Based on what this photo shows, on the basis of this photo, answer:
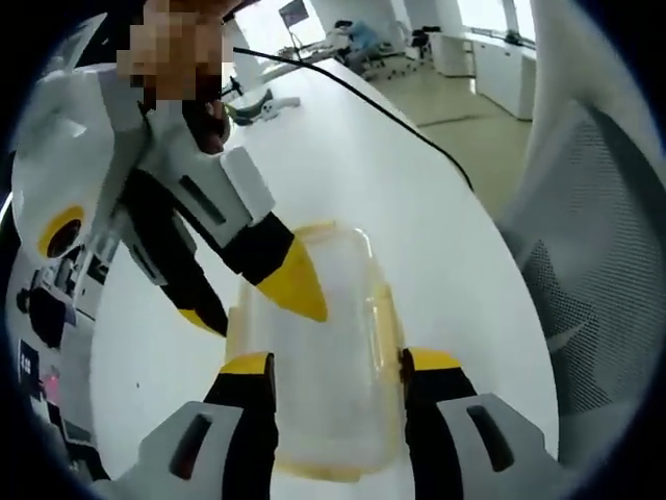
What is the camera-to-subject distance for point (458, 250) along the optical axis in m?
0.20

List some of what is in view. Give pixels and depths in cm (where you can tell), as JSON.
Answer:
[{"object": "white table", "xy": [343, 156], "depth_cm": 34.0}, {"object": "clear plastic container", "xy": [326, 327]}, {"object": "black cable", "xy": [364, 94]}, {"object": "grey mesh chair", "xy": [593, 260]}]

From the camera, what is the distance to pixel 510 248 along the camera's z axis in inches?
7.55

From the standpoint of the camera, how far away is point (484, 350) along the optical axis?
0.477 ft

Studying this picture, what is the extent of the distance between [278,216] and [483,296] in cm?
27.8

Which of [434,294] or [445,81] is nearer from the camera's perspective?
[434,294]

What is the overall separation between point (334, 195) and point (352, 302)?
15.4cm

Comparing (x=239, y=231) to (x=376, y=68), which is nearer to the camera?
(x=239, y=231)

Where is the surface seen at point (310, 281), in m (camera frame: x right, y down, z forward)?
(-0.014, 0.016, 0.112)

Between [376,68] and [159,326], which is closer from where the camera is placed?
[159,326]

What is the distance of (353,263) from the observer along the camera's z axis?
0.760 feet

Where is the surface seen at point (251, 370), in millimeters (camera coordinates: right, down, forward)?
(-38, 51, 80)

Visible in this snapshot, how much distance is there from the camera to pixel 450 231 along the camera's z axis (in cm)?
21.5

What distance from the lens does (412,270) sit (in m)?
0.21

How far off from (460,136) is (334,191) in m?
1.81

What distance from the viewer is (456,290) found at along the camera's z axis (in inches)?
7.20

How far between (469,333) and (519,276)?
8.1cm

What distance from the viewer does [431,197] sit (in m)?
0.25
